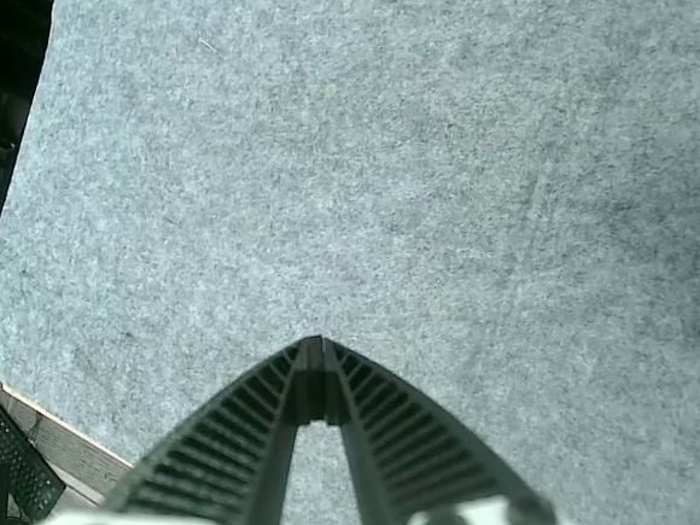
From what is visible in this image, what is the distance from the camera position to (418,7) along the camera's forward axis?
31.1 centimetres

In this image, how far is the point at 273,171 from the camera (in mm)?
339

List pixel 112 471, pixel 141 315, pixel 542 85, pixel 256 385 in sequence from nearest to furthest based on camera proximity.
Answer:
pixel 256 385 → pixel 542 85 → pixel 141 315 → pixel 112 471

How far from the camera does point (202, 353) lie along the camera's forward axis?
13.73 inches

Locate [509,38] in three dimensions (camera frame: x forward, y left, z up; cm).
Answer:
(29.1, -8.6, 12.0)

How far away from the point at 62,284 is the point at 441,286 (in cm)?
27.3

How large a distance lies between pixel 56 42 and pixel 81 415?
0.276 m

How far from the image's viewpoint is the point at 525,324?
280 mm

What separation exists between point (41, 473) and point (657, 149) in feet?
4.642

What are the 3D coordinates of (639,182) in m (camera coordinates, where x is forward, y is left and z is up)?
(0.265, -0.141, 0.039)

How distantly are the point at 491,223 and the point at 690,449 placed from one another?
0.458ft

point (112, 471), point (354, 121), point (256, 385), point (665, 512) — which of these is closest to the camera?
point (256, 385)

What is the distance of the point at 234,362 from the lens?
0.340 meters

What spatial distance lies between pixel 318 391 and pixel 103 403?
1.008 ft

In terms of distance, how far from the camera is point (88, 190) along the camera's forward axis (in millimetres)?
391

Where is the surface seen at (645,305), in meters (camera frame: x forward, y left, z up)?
(0.261, -0.142, -0.021)

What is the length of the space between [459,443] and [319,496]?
24.8 centimetres

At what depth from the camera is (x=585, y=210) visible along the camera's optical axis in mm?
273

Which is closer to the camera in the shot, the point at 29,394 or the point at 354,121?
the point at 354,121

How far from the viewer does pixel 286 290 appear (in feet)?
1.086

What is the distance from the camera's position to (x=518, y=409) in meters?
0.279

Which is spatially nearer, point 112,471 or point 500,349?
point 500,349

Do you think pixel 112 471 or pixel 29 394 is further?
pixel 112 471
